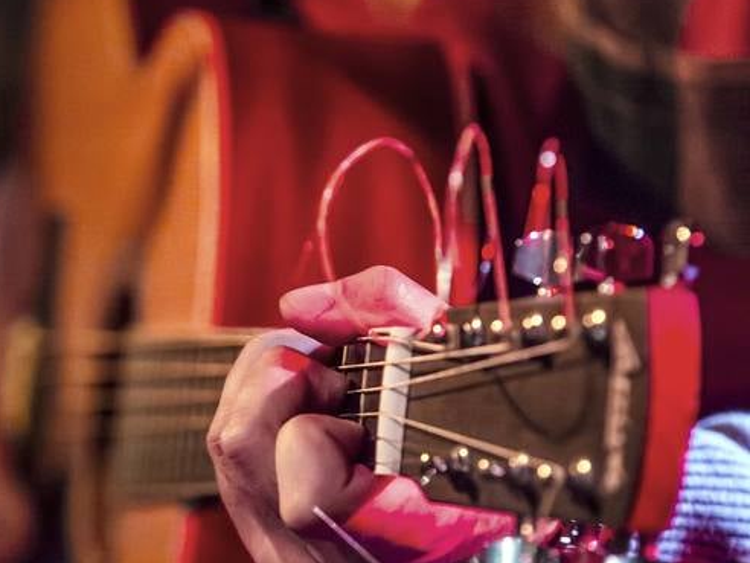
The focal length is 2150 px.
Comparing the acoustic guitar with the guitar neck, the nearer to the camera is the guitar neck.
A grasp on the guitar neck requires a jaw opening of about 0.060 meters.
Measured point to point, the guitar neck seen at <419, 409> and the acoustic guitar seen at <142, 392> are 0.374 meters apart.
